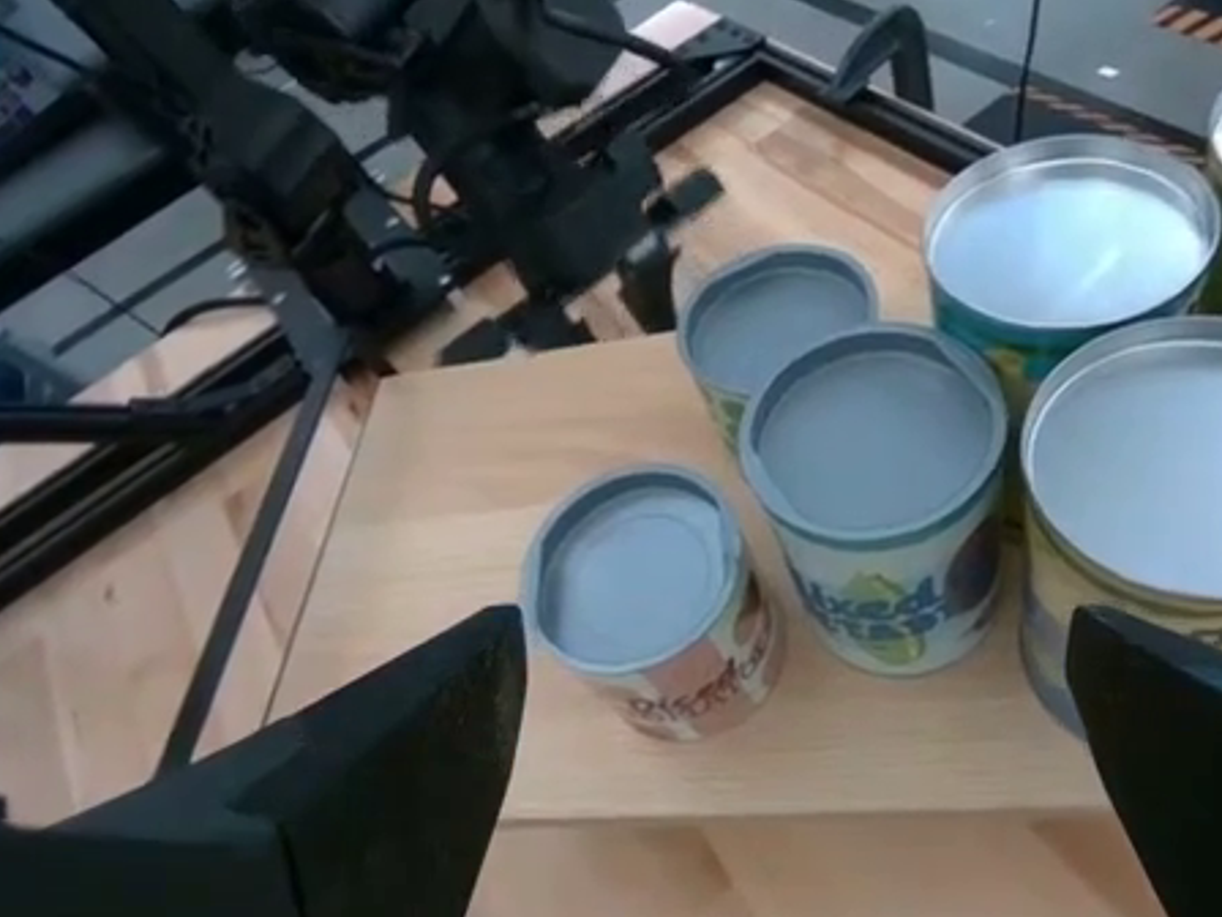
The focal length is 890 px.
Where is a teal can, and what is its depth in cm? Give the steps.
Location: (1070, 238)
Endpoints: (952, 334), (1179, 159)
Apparent size = √((1179 - 952)² + (334 - 159)²) = 287 px
Physical size ≈ 7.3 cm
Depth = focal length · physical size / apparent size = 890 · 7.3 / 287 = 22.6 cm
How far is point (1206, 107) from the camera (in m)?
1.788
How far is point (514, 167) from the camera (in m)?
0.423
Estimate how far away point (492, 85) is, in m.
0.393
